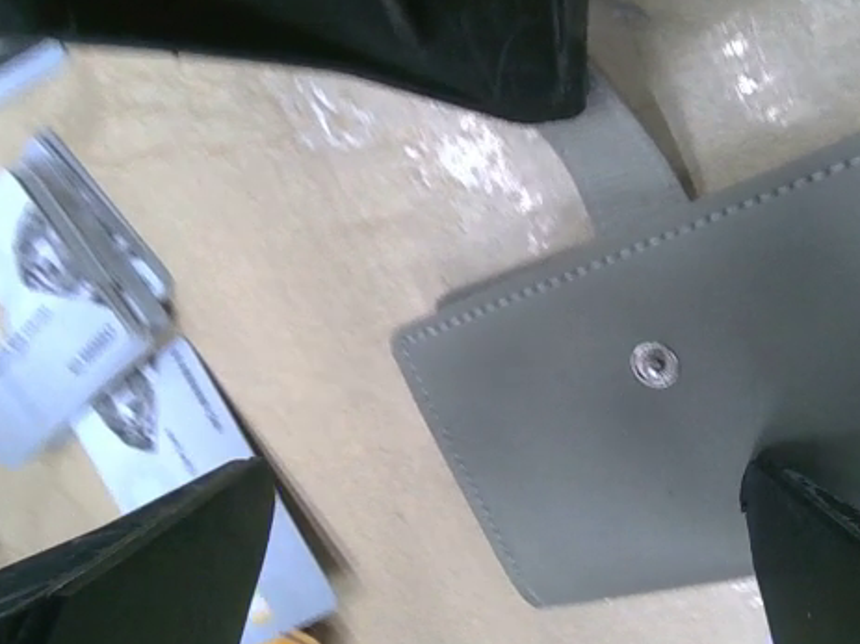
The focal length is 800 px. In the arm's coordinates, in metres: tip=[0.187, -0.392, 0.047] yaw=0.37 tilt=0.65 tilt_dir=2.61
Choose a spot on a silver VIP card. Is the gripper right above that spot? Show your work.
Silver VIP card: pixel (23, 329)
Going straight down, the gripper lands at: (549, 432)
Gap right in the image ≈ -0.156 m
Gap up in the image ≈ 0.002 m
Image right, in the arm's axes = (cos(yaw), sin(yaw)) = (cos(0.37), sin(0.37)) = (0.932, 0.362)
Image up, in the arm's axes = (-sin(yaw), cos(yaw)) = (-0.362, 0.932)
Move = gap right × image right + gap up × image up = -0.156 × (0.932, 0.362) + 0.002 × (-0.362, 0.932) = (-0.146, -0.055) m
New position = tip + move = (0.187, -0.392) + (-0.146, -0.055) = (0.041, -0.447) m
Distance to move = √((-0.146)² + (-0.055)²) = 0.156 m
Lined up (within 0.02 m)? 0.156 ≥ 0.02, so no
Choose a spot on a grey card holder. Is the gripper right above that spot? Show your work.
Grey card holder: pixel (751, 327)
Going straight down, the gripper lands at: (549, 432)
Gap right in the image ≈ 0.039 m
Gap up in the image ≈ 0.028 m
Image right, in the arm's axes = (cos(yaw), sin(yaw)) = (cos(0.37), sin(0.37)) = (0.932, 0.362)
Image up, in the arm's axes = (-sin(yaw), cos(yaw)) = (-0.362, 0.932)
Move = gap right × image right + gap up × image up = 0.039 × (0.932, 0.362) + 0.028 × (-0.362, 0.932) = (0.026, 0.040) m
New position = tip + move = (0.187, -0.392) + (0.026, 0.040) = (0.213, -0.352) m
Distance to move = √(0.026² + 0.040²) = 0.048 m
Lined up (within 0.02 m)? 0.048 ≥ 0.02, so no
